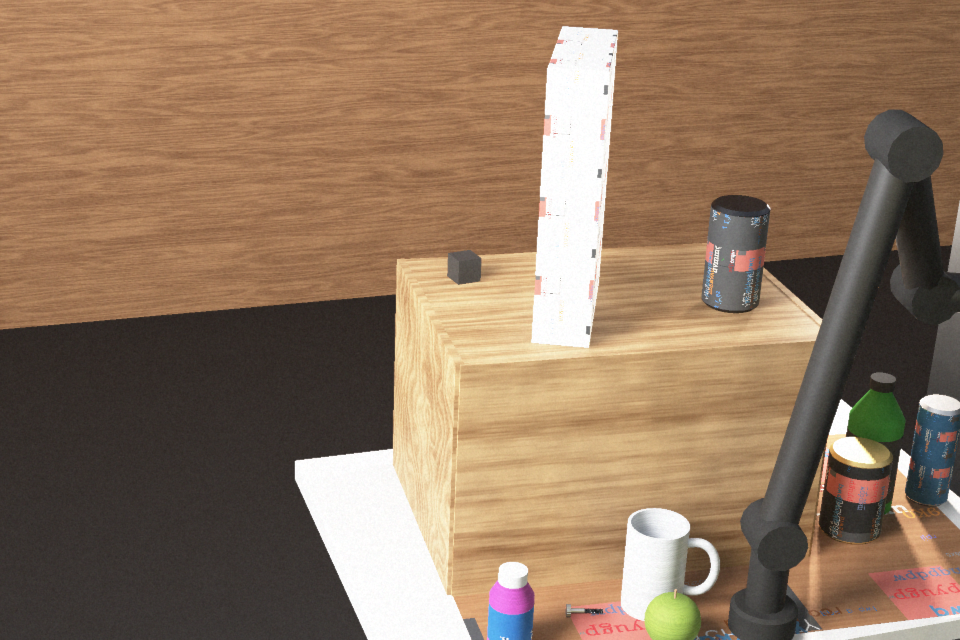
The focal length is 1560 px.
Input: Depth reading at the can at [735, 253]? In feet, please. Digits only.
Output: 5.7
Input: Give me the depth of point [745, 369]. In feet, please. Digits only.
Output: 5.6
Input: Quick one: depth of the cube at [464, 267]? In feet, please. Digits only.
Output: 6.0
